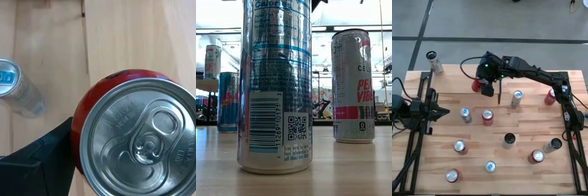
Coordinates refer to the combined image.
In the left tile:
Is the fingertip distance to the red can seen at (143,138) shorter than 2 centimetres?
no
